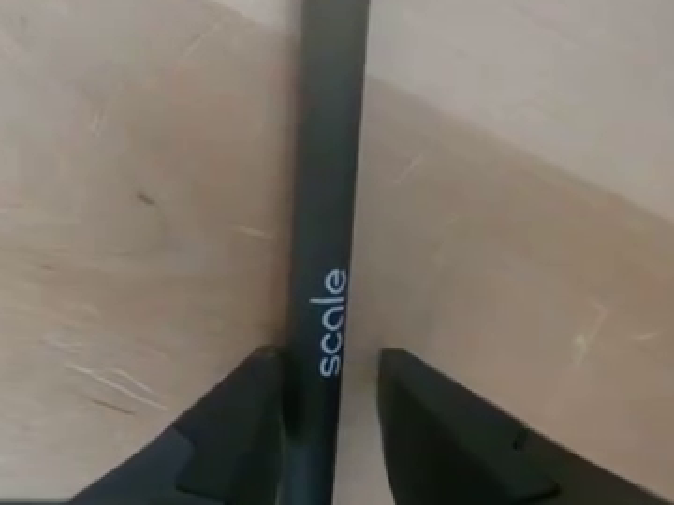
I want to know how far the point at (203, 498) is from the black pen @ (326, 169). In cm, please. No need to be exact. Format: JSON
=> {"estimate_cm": 5}
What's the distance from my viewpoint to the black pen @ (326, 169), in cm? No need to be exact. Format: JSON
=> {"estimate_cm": 9}
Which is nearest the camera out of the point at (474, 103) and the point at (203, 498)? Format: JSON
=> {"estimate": "point at (203, 498)"}
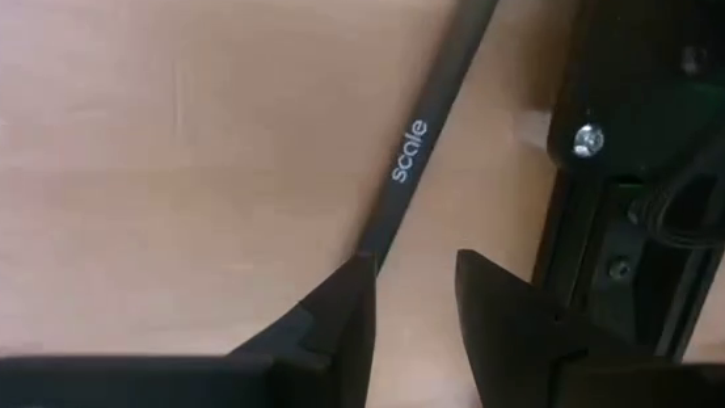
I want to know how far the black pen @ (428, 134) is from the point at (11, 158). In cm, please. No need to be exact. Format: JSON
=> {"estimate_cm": 10}
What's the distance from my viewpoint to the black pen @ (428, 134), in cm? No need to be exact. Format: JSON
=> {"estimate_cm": 12}
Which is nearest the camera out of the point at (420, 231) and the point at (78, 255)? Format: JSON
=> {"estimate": "point at (78, 255)"}
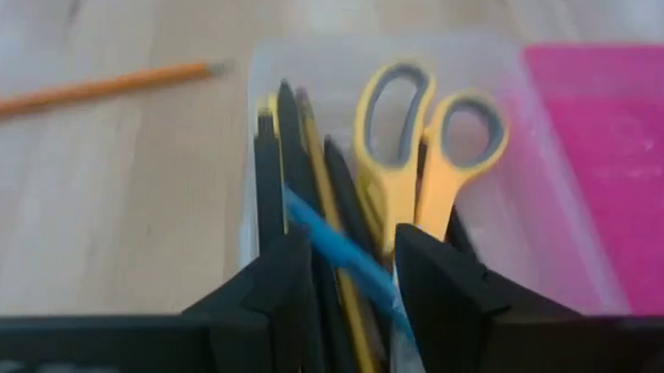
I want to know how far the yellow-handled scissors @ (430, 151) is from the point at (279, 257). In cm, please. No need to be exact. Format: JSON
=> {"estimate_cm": 11}
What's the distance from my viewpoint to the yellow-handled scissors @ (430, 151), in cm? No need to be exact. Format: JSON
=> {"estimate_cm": 17}
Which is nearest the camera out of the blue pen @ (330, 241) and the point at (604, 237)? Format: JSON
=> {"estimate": "blue pen @ (330, 241)"}
